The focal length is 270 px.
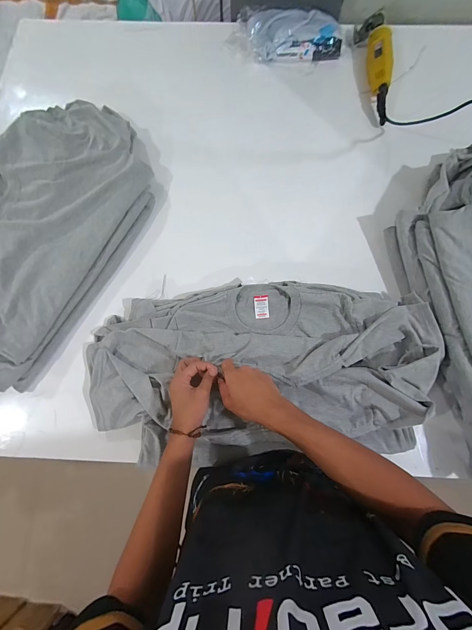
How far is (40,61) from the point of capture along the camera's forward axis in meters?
0.767

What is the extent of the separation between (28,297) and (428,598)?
727mm

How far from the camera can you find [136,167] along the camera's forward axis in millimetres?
635

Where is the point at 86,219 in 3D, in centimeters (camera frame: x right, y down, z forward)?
(-33.5, -21.3, 61.2)

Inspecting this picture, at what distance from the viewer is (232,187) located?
718mm

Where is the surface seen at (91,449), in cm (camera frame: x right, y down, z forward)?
(-29.6, 27.5, 55.8)

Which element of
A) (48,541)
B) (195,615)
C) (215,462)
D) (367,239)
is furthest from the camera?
(48,541)

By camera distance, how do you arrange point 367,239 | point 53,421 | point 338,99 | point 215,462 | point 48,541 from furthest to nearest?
point 48,541
point 338,99
point 367,239
point 53,421
point 215,462

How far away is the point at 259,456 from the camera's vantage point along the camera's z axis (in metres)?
0.514

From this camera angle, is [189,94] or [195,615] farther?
[189,94]

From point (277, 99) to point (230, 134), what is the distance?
0.174 m

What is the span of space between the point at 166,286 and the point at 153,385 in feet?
0.765

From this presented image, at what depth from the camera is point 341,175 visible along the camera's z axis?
70.3 centimetres

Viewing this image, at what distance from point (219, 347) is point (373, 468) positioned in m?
0.322

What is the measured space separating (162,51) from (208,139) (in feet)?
1.133

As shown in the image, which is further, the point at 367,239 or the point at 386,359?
the point at 367,239

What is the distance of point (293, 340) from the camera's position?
563mm

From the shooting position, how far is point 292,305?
0.588 metres

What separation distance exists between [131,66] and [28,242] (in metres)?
0.631

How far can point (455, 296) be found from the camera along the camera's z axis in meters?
0.530

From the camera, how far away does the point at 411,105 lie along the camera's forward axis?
0.992 meters

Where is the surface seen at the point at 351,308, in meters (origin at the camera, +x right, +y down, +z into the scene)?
(0.239, -0.014, 0.567)
